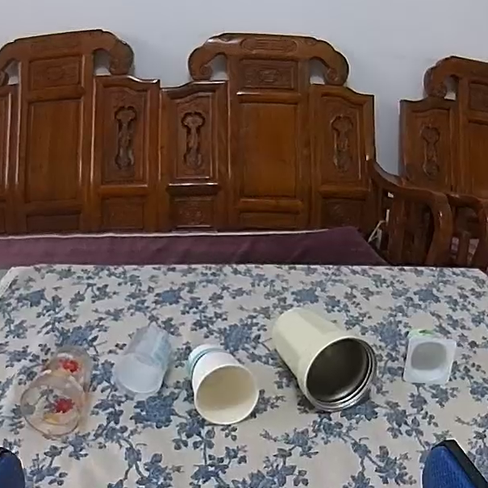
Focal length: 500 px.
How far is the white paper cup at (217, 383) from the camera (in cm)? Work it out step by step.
Real size ~ 6.9 cm
Edge pixels: (191, 388), (255, 377)
Apparent size = sqrt((255 - 191)**2 + (388 - 377)**2) = 65 px
Distance from the camera = focal length * real size / apparent size = 500 * 6.9 / 65 = 53.1 cm
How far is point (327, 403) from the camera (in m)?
0.549
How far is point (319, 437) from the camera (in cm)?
50.7
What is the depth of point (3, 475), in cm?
10.3
